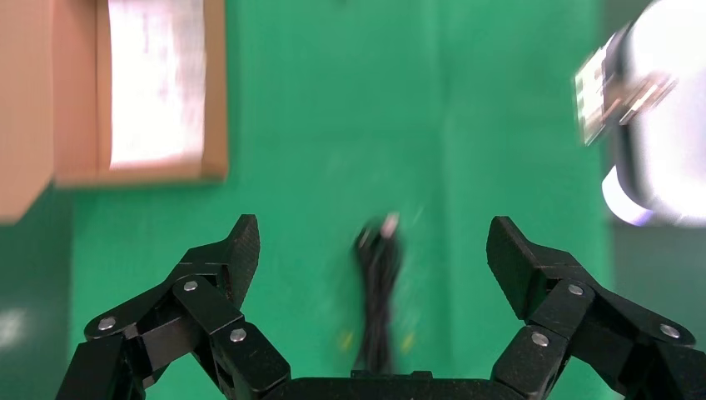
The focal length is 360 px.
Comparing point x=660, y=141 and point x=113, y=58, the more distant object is point x=113, y=58.
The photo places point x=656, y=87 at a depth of 35.1 cm.
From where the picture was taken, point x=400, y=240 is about 37.6 cm away.
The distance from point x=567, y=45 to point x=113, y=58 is 50.4 cm.
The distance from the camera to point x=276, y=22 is 40.5 cm.
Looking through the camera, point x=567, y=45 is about 36.6 cm away.
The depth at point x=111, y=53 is 42.3 cm.
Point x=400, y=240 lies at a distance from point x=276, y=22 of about 27.8 cm.
